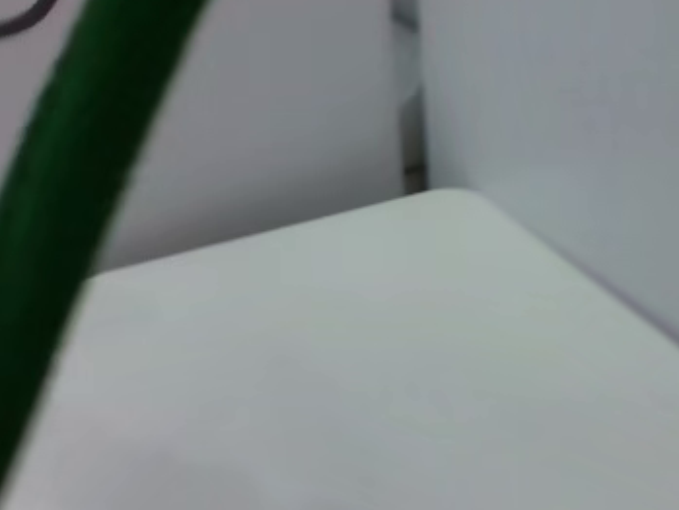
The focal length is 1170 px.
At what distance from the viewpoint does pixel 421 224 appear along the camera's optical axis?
0.713 m

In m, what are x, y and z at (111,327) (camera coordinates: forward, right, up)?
(0.644, -0.125, -0.040)

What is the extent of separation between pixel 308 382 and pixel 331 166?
24.6 centimetres

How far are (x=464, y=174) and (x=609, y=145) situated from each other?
16.7cm

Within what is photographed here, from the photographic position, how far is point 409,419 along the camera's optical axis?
0.535 meters

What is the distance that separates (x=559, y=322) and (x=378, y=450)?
5.22 inches

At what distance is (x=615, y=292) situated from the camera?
0.635 m

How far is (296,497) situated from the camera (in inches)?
19.44

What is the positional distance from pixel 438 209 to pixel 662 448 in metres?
0.269

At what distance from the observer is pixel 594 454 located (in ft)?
1.626

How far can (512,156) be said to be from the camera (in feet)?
2.390

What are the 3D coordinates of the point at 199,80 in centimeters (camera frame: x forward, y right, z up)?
(72.3, -8.6, 10.7)

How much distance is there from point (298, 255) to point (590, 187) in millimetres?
173

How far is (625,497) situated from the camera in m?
0.469

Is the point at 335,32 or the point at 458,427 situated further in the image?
the point at 335,32

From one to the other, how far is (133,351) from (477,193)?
254 mm

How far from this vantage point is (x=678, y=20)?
0.568 metres

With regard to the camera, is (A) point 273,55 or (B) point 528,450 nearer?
(B) point 528,450

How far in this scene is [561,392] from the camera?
54.0 cm

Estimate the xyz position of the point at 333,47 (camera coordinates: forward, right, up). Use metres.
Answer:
(0.756, -0.004, 0.133)

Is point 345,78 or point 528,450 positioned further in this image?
point 345,78
